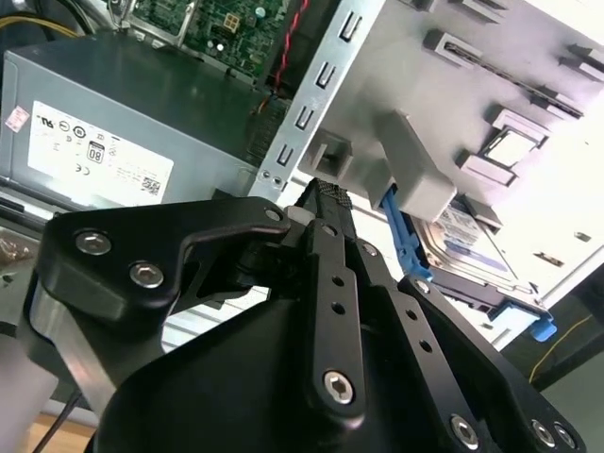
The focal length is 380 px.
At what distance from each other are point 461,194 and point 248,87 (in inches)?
9.19

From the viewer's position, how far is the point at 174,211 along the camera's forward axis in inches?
3.68

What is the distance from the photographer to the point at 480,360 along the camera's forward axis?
3.70 inches

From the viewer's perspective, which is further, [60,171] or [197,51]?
[197,51]

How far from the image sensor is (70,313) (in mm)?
69

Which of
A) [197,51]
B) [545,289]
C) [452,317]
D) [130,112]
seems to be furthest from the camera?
[545,289]

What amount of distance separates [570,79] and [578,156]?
8.5cm

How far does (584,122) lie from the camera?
346 mm

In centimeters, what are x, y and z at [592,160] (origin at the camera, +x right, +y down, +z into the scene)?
(28.9, -6.3, 36.7)

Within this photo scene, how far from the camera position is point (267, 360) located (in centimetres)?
7.2

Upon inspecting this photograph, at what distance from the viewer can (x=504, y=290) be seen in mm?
261

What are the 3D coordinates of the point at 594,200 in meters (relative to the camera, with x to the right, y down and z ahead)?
(0.309, -0.026, 0.390)

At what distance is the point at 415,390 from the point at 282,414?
0.027 meters

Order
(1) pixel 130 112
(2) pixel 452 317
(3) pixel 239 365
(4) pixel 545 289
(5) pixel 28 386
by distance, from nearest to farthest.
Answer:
(3) pixel 239 365 → (2) pixel 452 317 → (1) pixel 130 112 → (5) pixel 28 386 → (4) pixel 545 289

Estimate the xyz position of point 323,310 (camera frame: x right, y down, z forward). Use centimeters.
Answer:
(0.5, 1.8, 8.0)

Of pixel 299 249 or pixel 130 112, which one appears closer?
pixel 299 249

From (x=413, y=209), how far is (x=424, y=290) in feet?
0.414

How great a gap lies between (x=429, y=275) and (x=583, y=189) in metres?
0.261

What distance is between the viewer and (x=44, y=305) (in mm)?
73

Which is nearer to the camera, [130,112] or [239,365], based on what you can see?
[239,365]

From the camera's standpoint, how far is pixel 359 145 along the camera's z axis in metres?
0.360

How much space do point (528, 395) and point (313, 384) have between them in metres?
0.057

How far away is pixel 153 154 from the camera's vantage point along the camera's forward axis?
210mm
